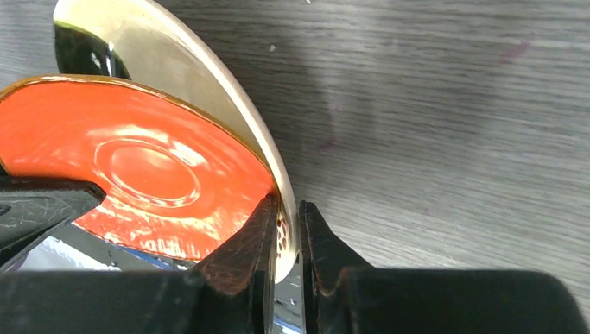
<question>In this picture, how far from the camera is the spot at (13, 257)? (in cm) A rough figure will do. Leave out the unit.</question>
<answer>17</answer>
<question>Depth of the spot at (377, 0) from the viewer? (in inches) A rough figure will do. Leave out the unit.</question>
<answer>4</answer>
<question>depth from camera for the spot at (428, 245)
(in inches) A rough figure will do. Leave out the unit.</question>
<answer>6</answer>
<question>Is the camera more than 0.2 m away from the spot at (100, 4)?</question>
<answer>No</answer>
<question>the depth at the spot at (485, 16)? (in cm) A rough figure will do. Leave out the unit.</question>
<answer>10</answer>
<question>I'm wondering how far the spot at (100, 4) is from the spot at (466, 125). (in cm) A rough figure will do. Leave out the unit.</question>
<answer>14</answer>
